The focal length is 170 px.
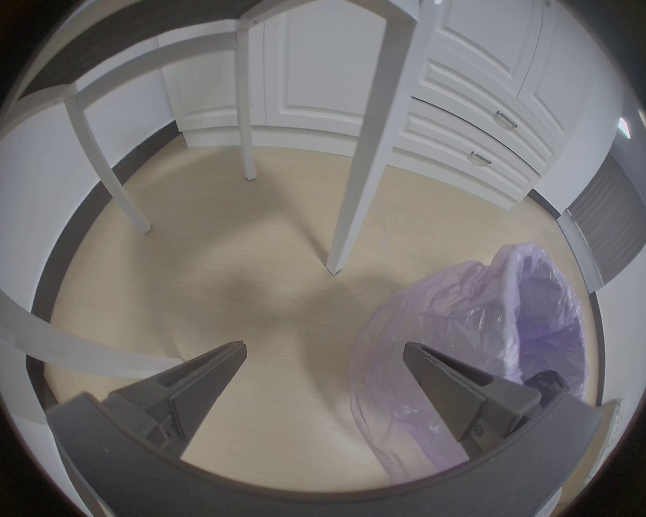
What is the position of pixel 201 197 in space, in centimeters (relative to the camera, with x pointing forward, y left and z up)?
(41.2, 33.6, 17.2)

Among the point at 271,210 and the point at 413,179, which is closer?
the point at 271,210

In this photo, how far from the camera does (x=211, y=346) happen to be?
240 millimetres

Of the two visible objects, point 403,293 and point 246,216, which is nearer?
point 403,293

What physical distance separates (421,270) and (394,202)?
225mm

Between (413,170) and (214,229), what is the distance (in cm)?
71.4

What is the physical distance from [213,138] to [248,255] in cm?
59.1

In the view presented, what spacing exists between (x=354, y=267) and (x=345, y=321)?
112mm

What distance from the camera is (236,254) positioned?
0.33m

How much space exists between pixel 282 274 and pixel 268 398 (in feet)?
0.69

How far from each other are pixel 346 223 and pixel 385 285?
0.589 feet

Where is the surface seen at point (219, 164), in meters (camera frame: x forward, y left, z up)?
(0.502, 0.353, 0.327)

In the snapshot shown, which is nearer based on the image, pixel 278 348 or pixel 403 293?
pixel 278 348

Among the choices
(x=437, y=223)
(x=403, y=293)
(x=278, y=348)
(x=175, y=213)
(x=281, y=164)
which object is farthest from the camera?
(x=281, y=164)

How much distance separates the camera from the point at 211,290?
0.29m

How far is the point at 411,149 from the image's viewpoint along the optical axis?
1.697 feet

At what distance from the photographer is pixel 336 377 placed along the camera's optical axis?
241 millimetres

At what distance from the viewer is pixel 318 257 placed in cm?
35.0

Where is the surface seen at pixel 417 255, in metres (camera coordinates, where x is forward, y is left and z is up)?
(0.385, -0.228, 0.009)

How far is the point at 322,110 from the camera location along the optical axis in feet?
1.48

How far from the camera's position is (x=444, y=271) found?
36.7 cm

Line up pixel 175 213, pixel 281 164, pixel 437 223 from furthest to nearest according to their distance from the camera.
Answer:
pixel 281 164
pixel 437 223
pixel 175 213

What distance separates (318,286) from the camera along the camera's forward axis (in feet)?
1.04
